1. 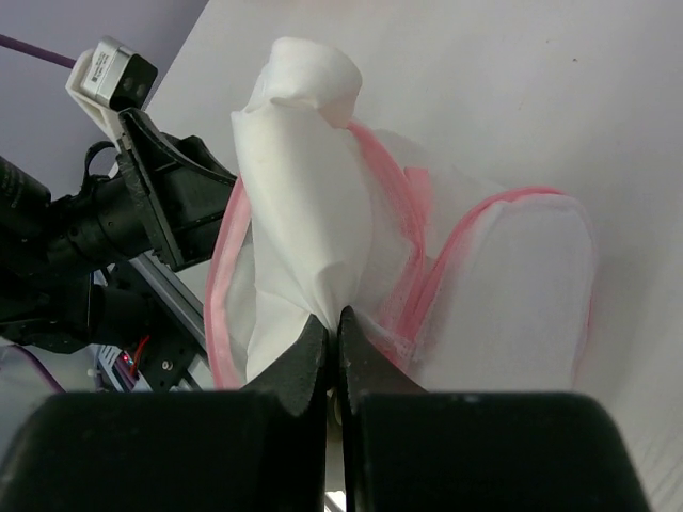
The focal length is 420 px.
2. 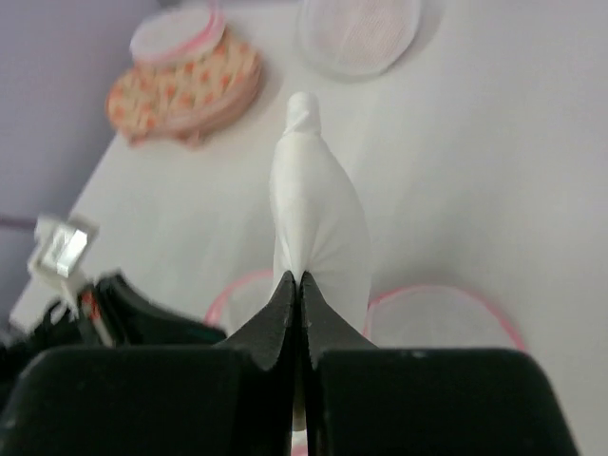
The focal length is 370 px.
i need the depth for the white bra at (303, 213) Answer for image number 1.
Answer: It's about 0.126 m away.
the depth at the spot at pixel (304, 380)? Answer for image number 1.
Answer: Looks like 0.084 m.
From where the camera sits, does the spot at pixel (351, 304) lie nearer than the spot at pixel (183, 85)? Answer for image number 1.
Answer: yes
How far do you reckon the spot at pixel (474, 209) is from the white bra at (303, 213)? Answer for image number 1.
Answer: Around 0.202 m.
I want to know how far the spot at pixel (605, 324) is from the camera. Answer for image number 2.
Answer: Maybe 0.320 m.
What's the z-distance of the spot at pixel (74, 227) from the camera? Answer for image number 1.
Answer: Roughly 0.285 m from the viewpoint.
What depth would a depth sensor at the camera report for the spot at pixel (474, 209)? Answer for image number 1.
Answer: The spot at pixel (474, 209) sits about 0.296 m away.
